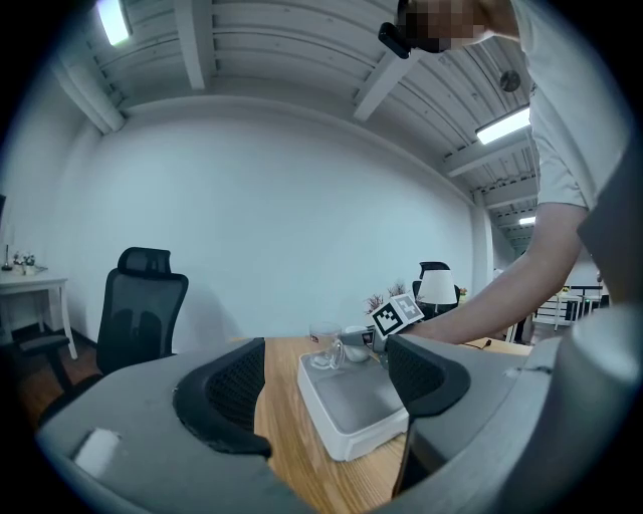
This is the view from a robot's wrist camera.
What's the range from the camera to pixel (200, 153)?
approx. 91.6 centimeters

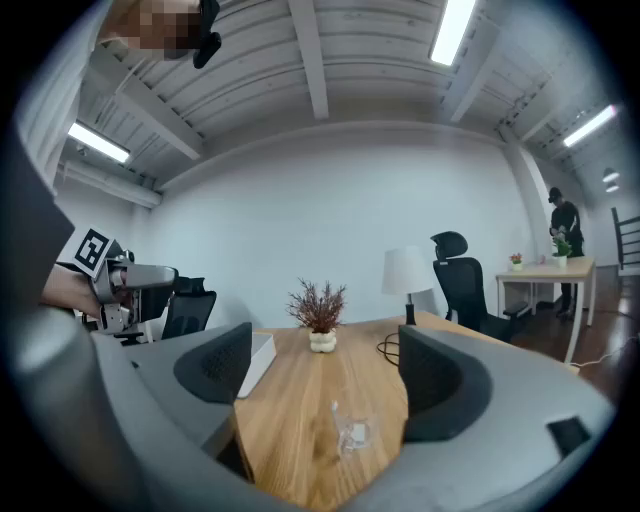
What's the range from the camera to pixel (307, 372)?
approx. 38.8 centimeters

